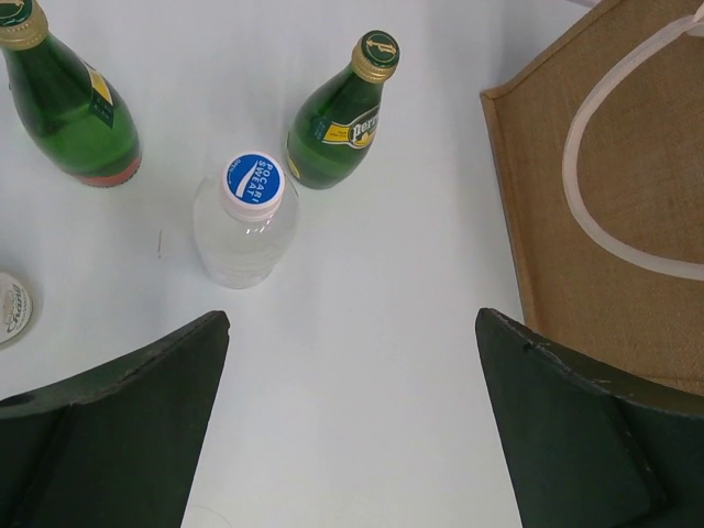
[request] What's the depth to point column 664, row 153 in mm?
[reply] approximately 306 millimetres
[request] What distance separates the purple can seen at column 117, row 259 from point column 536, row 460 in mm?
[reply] not in frame
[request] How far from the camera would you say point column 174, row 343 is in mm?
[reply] approximately 110 millimetres
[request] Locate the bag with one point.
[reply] column 616, row 231
